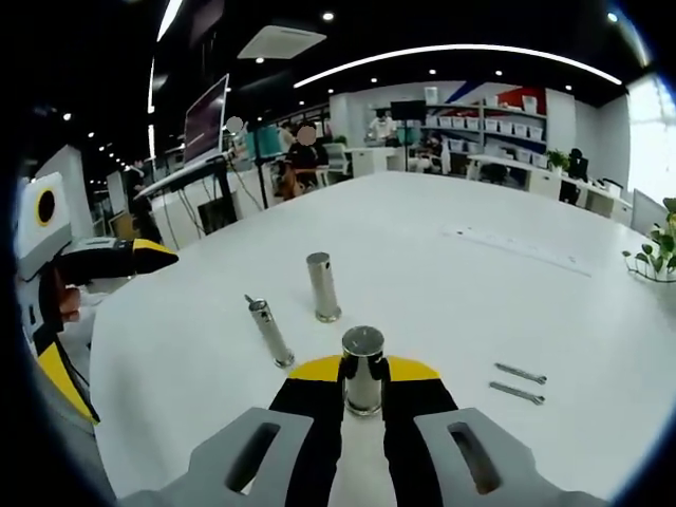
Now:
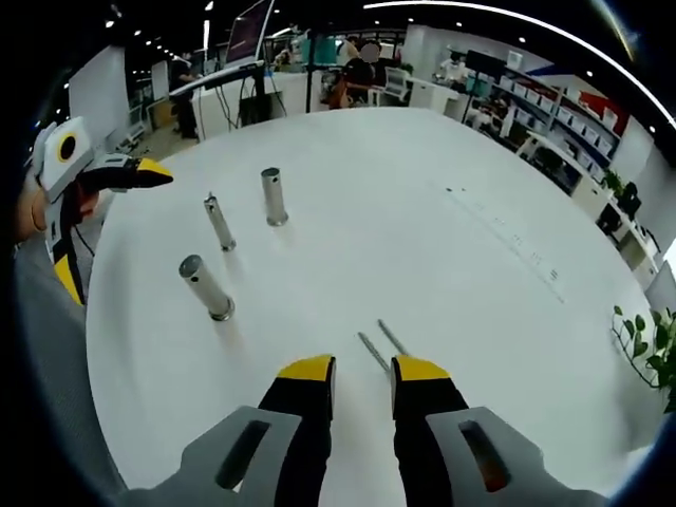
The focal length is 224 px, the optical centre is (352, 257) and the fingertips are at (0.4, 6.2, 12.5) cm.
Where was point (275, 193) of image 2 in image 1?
[326, 282]
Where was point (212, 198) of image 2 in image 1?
[260, 302]
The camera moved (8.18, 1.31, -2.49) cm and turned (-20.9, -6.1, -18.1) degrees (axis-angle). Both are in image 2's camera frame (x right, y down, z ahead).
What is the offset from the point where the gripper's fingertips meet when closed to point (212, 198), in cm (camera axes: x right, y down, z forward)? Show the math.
Match in image 1: (260, 302)
Lens distortion: too large to triangulate
Depth ≈ 17.1 cm
Right of the camera ≈ -12.8 cm
Down from the camera ≈ -5.5 cm
From the fingertips = (right, down, depth) − fingertips = (-12.8, -5.5, 17.1) − (0.4, 6.2, 12.5) = (-13.2, -11.7, 4.6) cm
Would the fingertips close on that exact spot? no
